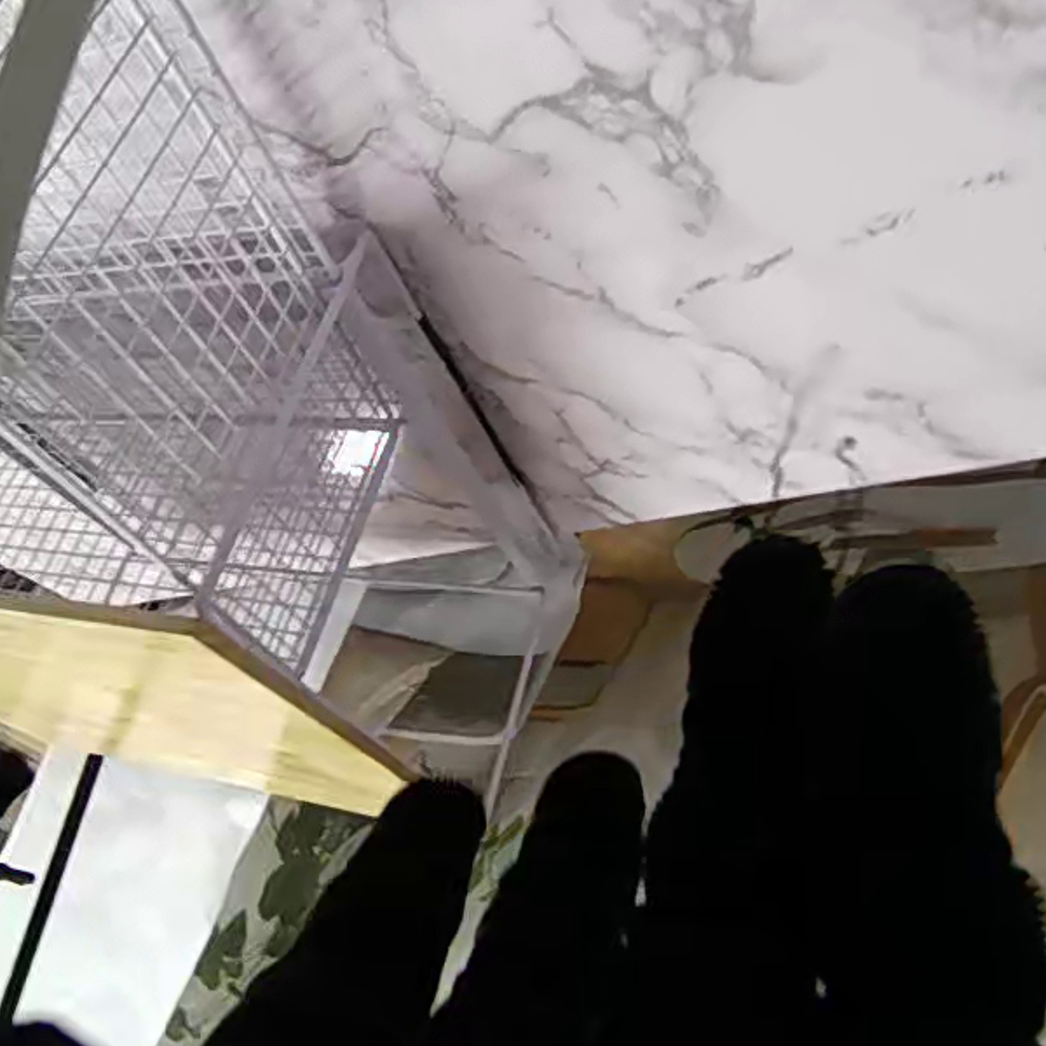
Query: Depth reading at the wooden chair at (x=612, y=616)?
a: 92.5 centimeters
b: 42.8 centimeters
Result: a
